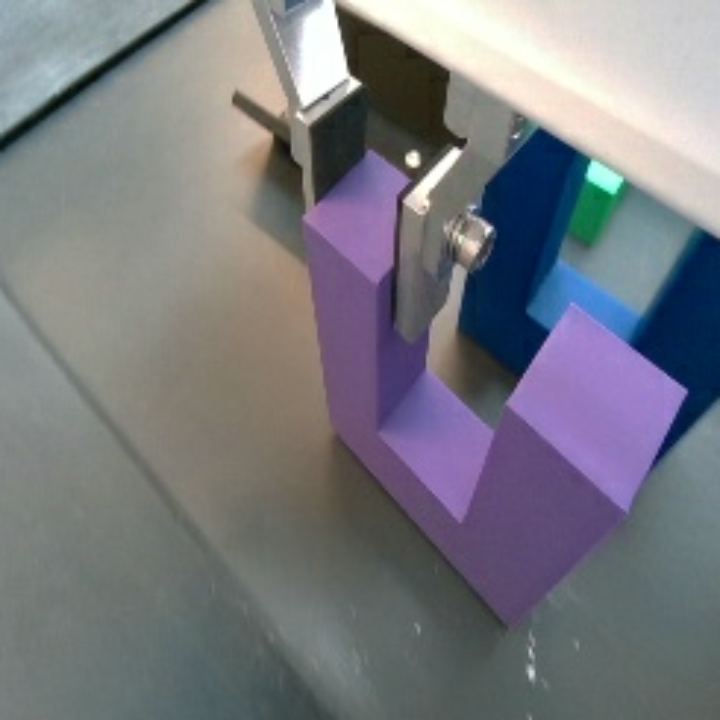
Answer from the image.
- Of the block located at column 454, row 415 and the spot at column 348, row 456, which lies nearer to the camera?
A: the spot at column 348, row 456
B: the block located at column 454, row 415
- B: the block located at column 454, row 415
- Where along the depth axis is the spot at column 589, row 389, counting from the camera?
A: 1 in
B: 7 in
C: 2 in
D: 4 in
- D: 4 in
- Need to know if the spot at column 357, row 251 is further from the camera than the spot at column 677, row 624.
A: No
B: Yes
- A: No
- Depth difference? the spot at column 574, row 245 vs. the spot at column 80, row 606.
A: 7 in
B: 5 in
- B: 5 in
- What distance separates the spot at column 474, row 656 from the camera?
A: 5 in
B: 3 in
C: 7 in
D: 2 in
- C: 7 in
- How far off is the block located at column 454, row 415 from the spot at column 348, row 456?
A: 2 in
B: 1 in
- A: 2 in
